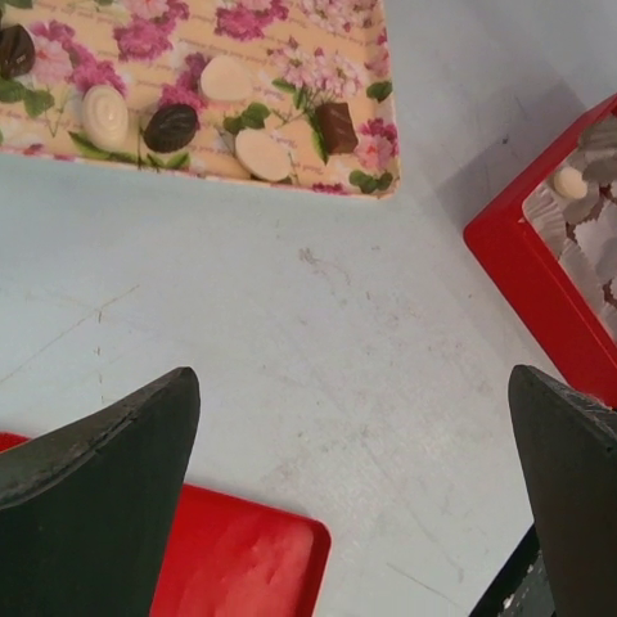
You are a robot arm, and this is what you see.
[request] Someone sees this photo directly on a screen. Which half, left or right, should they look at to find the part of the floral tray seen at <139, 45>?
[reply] left
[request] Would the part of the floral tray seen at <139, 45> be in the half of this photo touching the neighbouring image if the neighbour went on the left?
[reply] yes
